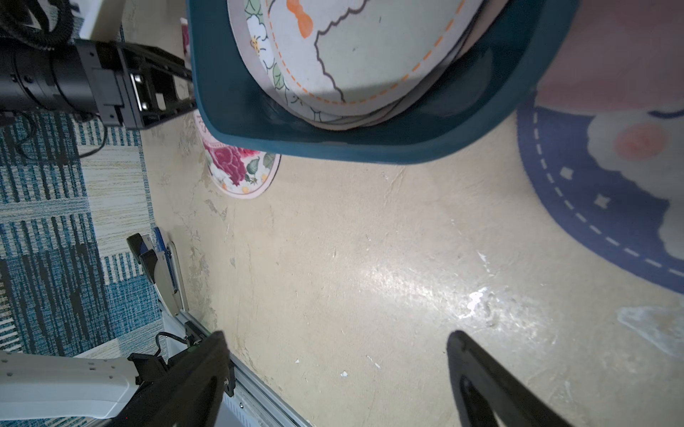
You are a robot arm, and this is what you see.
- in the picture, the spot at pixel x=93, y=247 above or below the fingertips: above
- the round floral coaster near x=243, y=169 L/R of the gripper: left
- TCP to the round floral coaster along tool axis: 9.8 inches
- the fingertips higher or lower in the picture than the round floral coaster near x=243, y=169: lower
